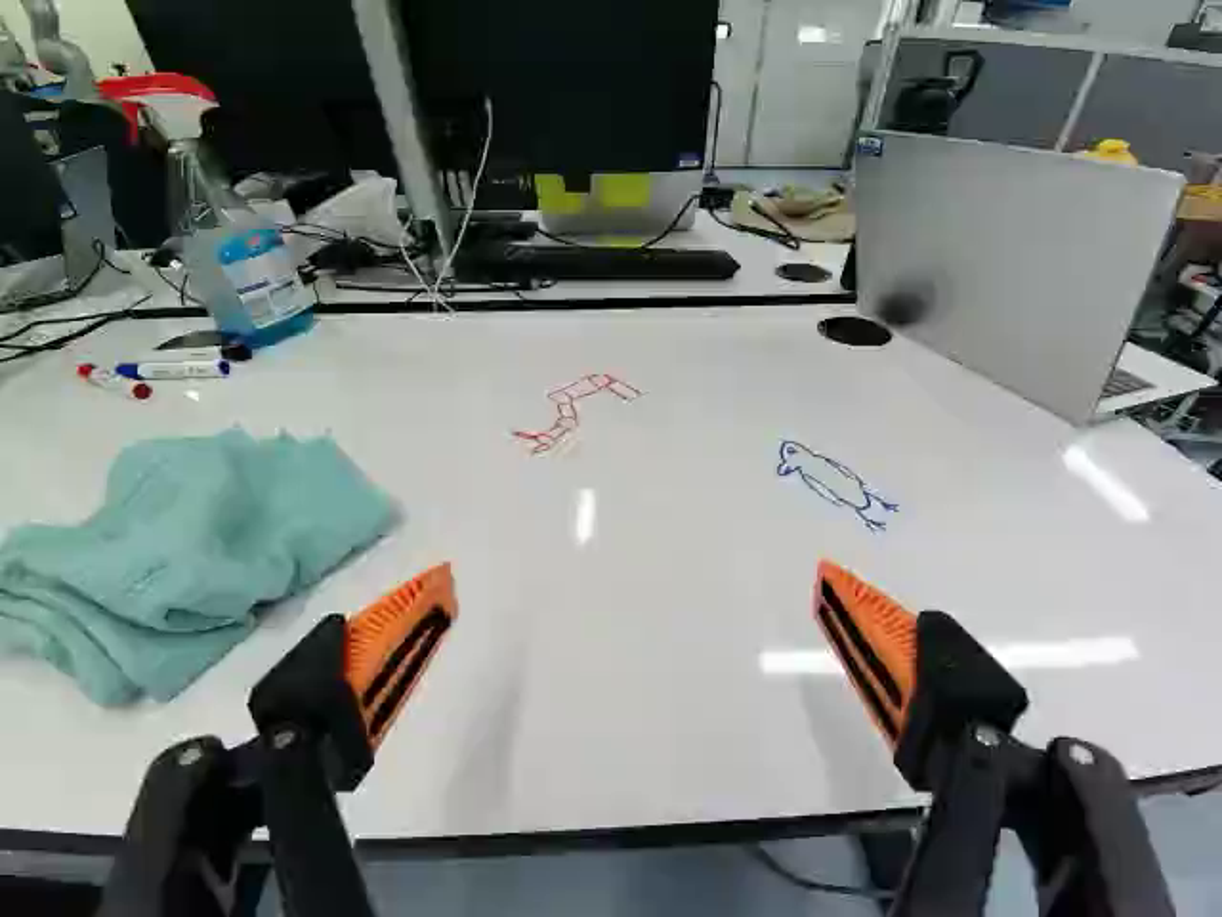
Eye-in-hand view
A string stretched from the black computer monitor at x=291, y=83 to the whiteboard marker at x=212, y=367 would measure 38.7 centimeters.
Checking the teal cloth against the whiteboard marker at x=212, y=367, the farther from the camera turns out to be the whiteboard marker.
